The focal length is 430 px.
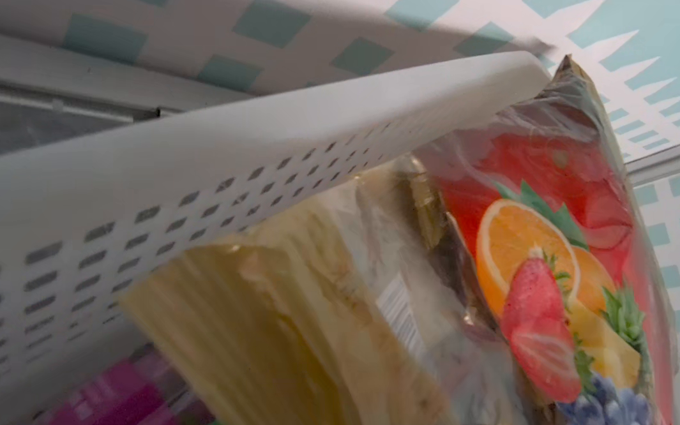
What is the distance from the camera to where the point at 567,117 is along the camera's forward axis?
0.187 m

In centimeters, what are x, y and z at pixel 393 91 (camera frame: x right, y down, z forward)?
(2.1, -4.3, 16.0)

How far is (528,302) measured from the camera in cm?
13.4

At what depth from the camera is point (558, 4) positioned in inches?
9.23

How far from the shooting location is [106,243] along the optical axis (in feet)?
0.368

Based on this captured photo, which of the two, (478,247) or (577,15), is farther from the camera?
(577,15)

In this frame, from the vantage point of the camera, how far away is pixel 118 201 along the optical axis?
0.337 ft

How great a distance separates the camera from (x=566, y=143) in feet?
0.584

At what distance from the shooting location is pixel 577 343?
0.137 meters

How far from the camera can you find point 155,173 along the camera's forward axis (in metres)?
0.105

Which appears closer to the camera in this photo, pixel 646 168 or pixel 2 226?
pixel 2 226

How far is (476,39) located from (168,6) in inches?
6.69

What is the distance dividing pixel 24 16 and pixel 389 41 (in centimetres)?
16.9

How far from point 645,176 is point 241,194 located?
66.7 centimetres

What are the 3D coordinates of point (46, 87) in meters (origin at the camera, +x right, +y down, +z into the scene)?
(-0.120, -0.049, 0.201)

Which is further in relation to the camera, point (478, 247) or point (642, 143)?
point (642, 143)
